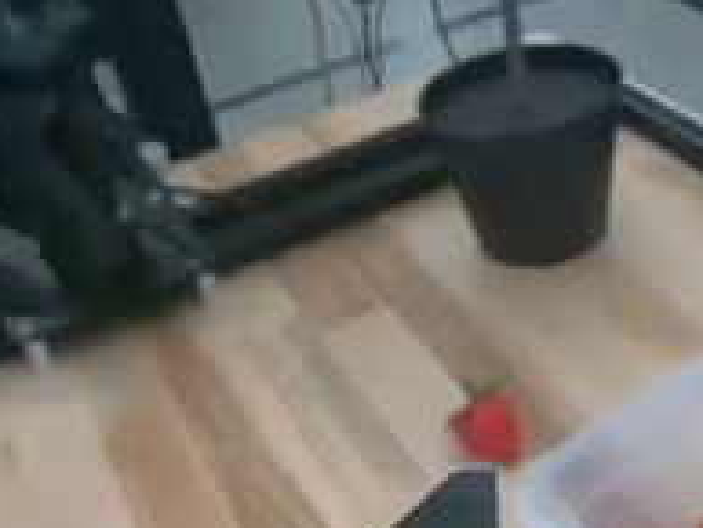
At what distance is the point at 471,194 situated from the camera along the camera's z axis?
686mm

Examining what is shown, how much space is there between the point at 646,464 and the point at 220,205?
42.9 cm

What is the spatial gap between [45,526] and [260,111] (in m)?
2.506

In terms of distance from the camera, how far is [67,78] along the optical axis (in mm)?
546

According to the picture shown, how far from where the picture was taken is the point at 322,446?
609mm

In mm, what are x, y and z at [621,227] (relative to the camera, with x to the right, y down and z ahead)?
(168, -22, 720)

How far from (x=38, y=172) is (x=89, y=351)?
0.241 meters

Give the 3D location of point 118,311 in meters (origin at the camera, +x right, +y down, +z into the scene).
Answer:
(-0.139, 0.030, 0.752)

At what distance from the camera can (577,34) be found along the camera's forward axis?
3.254 meters

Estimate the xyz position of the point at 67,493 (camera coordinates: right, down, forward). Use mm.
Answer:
(-142, 118, 626)

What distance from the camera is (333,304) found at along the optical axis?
0.720 meters

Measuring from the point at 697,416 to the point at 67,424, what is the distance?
0.365 meters

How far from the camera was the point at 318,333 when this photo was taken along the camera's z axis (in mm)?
697

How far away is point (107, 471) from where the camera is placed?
0.633 meters

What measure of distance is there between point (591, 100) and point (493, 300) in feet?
0.419

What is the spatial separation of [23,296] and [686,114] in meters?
0.499

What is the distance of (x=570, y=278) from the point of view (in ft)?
2.250

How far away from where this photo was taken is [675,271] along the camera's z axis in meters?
0.668
